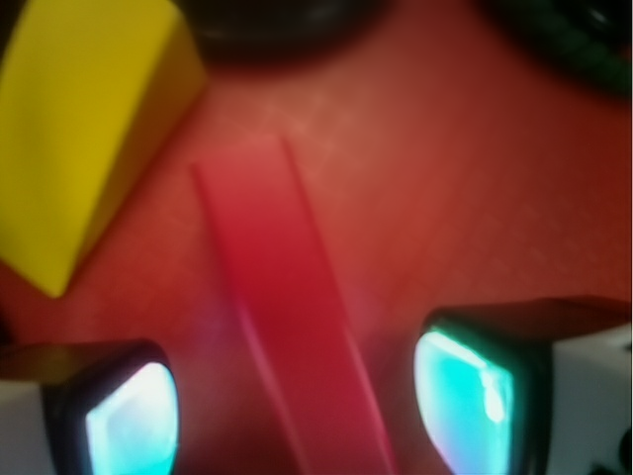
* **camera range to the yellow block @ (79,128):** 6.1 centimeters
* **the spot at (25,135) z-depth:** 6.1 centimeters
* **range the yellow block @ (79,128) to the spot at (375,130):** 6.5 centimeters
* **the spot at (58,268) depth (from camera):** 7.1 centimeters
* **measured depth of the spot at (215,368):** 7.8 centimeters
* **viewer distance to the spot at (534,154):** 8.3 centimeters
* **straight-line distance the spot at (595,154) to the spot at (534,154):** 2.2 centimeters
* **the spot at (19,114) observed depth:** 6.0 centimeters
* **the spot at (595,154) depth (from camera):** 8.5 centimeters
